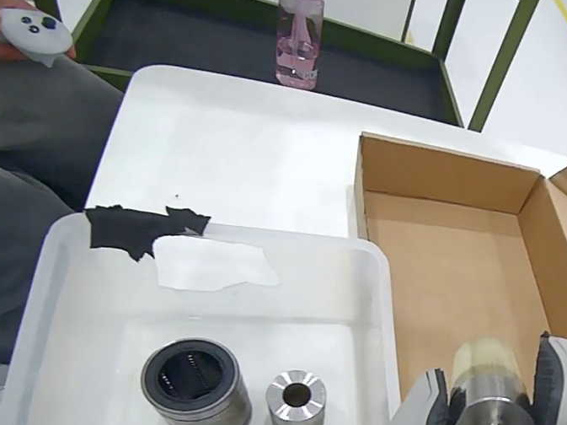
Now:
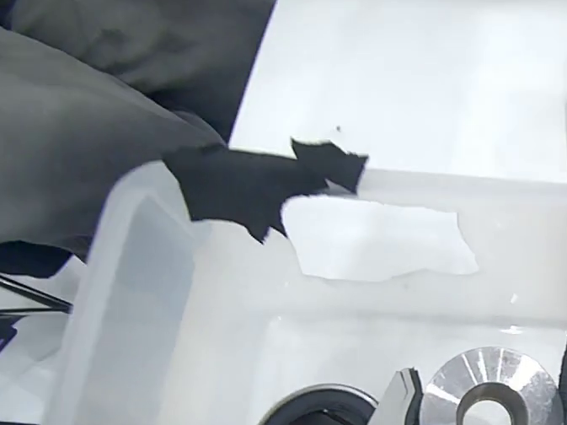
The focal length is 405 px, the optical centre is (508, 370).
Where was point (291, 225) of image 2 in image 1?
[157, 252]
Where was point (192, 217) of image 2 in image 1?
[91, 245]
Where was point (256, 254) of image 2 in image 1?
[125, 272]
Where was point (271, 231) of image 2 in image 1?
[145, 255]
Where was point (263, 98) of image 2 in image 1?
[114, 172]
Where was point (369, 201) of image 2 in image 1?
[209, 239]
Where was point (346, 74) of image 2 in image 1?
[182, 160]
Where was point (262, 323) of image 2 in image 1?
[119, 322]
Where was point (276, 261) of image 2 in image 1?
[141, 276]
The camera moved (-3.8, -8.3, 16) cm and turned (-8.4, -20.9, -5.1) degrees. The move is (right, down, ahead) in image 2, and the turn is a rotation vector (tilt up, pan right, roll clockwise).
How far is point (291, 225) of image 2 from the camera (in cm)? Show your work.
In image 1: (157, 252)
Lens distortion: too large to triangulate
Estimated depth ≈ 15.4 cm
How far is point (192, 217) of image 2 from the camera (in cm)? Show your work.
In image 1: (91, 245)
Lens distortion: too large to triangulate
Estimated depth ≈ 14.7 cm
